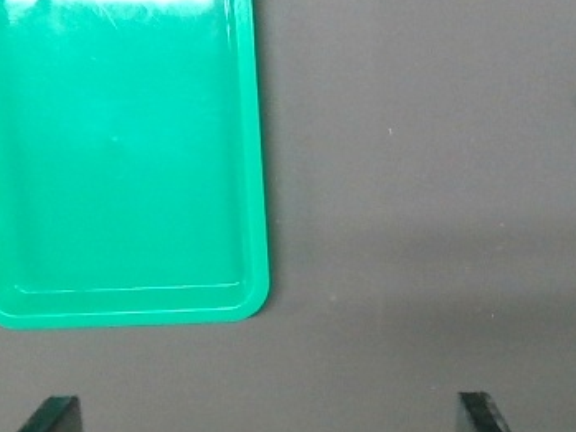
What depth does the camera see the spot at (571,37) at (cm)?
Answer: 53.0
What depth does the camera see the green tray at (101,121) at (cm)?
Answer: 56.4
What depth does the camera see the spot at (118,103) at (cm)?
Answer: 55.9
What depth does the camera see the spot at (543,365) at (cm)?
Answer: 59.8
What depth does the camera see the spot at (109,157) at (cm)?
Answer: 57.1
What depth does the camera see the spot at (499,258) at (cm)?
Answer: 57.6
